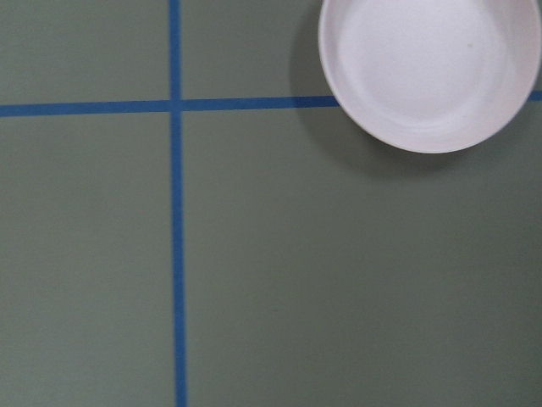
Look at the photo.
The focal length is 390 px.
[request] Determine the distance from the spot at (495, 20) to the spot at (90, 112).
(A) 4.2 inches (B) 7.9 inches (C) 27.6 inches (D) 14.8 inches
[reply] D
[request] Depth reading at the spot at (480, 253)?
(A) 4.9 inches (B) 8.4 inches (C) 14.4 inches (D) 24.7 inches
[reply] C
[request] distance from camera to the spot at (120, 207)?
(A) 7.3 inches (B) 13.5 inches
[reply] B
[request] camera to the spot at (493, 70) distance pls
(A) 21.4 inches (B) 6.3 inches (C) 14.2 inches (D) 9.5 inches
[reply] C
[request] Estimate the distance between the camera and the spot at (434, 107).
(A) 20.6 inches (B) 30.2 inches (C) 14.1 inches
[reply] C
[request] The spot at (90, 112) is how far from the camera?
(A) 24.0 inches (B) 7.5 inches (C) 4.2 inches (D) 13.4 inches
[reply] D
